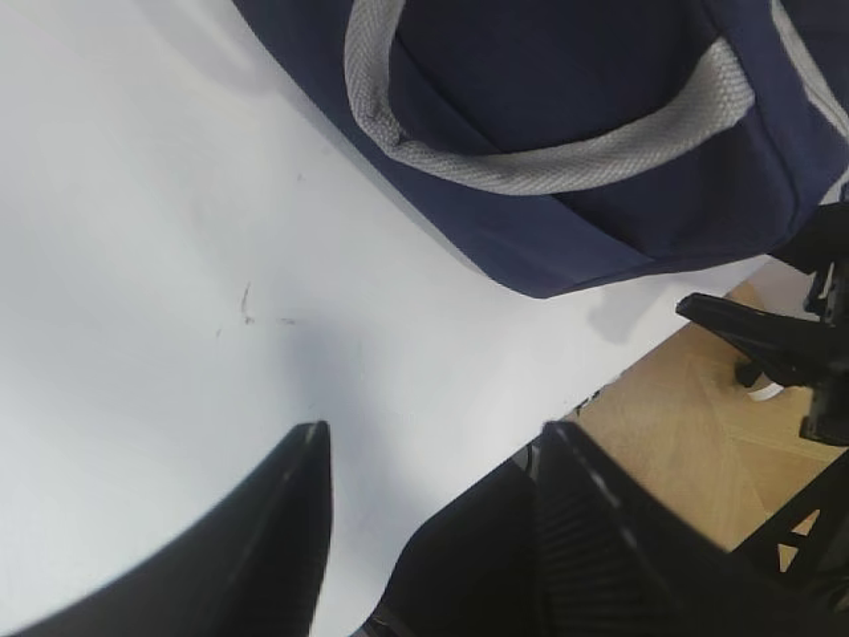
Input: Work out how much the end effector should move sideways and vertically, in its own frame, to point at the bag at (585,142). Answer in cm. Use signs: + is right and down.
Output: (4.9, -4.4)
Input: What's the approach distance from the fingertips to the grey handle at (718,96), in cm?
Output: 7.3
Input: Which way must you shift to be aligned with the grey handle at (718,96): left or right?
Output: right
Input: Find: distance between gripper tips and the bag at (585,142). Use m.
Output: 0.131
